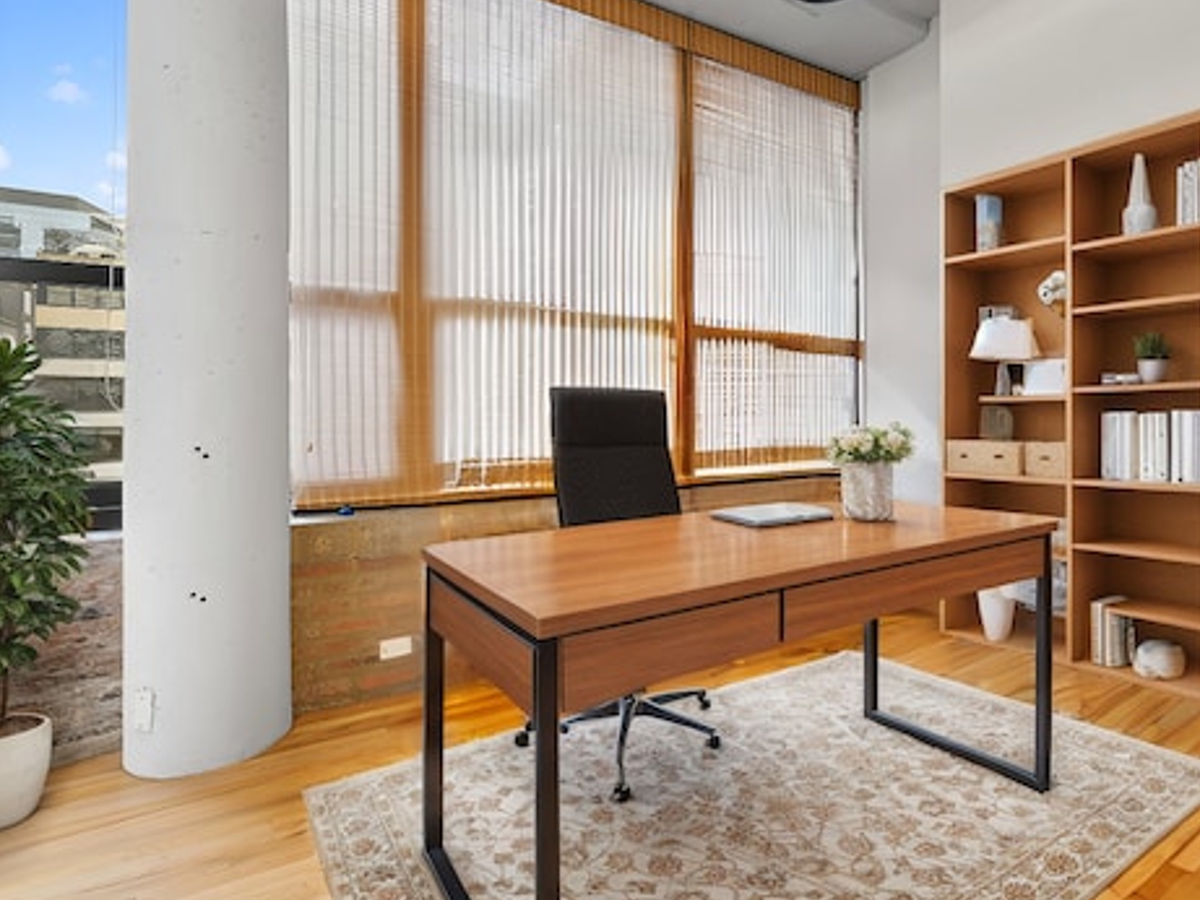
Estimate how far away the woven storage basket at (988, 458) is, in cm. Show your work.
Endpoints: (945, 457), (1022, 459)
True span ~ 37.2 cm
Span in the image = sqrt((1022 - 945)**2 + (459 - 457)**2) = 77 px
Focal length ~ 750 px
Distance from the camera = focal length * true span / span in the image = 750 * 37.2 / 77 = 362.3 cm
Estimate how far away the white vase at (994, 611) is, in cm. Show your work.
Endpoints: (998, 587), (997, 642)
True span ~ 27.1 cm
Span in the image = sqrt((998 - 997)**2 + (642 - 587)**2) = 55 px
Distance from the camera = focal length * true span / span in the image = 750 * 27.1 / 55 = 369.5 cm
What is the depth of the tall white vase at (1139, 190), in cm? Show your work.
Endpoints: (1139, 153), (1139, 234)
True span ~ 34.3 cm
Span in the image = 234 - 153 = 81 px
Distance from the camera = focal length * true span / span in the image = 750 * 34.3 / 81 = 317.6 cm
